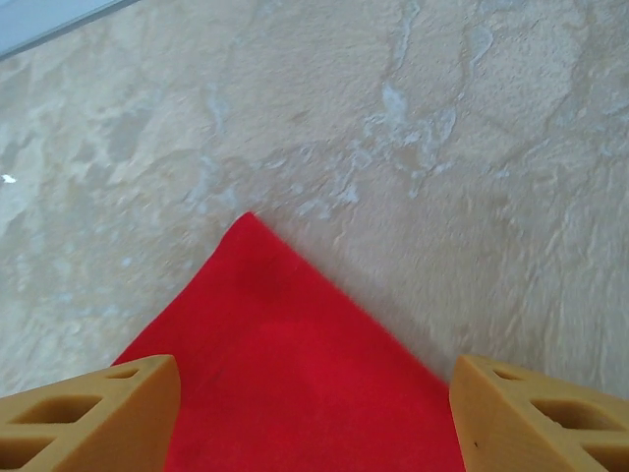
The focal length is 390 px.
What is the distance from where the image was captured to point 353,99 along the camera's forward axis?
108 millimetres

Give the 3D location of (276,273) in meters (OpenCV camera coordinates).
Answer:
(-0.011, 0.012, 0.115)

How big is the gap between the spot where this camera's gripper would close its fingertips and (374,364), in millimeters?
20

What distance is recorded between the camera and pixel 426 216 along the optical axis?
0.102m

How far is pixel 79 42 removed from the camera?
14.0cm

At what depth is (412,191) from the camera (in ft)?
0.339

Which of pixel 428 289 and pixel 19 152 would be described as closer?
pixel 428 289

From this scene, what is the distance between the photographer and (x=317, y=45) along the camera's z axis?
11.1cm

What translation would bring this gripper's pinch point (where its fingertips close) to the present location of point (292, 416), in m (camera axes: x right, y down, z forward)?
(-0.006, 0.019, 0.019)

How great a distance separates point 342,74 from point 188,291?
0.082 metres

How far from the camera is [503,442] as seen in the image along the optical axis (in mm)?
70

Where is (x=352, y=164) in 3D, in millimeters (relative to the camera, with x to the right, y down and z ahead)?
(11, -19, 108)

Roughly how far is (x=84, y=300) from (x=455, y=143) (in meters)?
0.135

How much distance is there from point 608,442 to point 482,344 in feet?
0.130

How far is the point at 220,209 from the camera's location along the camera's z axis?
0.399 ft

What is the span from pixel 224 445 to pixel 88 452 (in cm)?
6.6

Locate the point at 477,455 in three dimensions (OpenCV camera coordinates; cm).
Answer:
(3.5, 4.7, 8.1)

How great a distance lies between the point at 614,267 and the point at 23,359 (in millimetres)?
197

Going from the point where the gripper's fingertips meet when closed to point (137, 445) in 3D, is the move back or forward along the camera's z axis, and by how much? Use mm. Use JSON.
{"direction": "back", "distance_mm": 19}

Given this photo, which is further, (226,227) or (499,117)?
(226,227)

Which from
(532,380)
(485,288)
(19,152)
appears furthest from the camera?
(19,152)

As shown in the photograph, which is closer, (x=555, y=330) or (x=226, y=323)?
(x=555, y=330)

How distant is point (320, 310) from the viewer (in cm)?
11.1

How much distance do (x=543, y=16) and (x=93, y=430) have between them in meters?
0.128

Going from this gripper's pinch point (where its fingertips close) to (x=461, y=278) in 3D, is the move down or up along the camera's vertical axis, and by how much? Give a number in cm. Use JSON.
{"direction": "up", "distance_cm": 2.2}

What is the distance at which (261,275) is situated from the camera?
0.381ft

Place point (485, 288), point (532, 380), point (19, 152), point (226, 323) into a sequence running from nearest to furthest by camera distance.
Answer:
1. point (532, 380)
2. point (485, 288)
3. point (226, 323)
4. point (19, 152)
